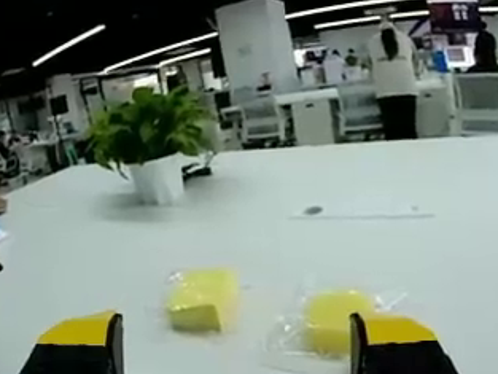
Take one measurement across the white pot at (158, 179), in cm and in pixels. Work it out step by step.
Real size ≈ 13.7 cm
Opposite edges: (135, 188), (182, 177)
Size in pixels = √((182 − 135)² + (188 − 177)²) = 48 px
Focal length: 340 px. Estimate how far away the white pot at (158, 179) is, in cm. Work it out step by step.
Distance from the camera = focal length × real size ÷ size in pixels = 340 × 13.7 ÷ 48 = 97.0 cm
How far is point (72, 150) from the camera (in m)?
4.69
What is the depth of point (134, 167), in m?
0.90
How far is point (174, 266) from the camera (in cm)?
57.6
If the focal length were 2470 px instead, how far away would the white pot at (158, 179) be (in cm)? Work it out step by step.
Distance from the camera = focal length × real size ÷ size in pixels = 2470 × 13.7 ÷ 48 = 705.0 cm
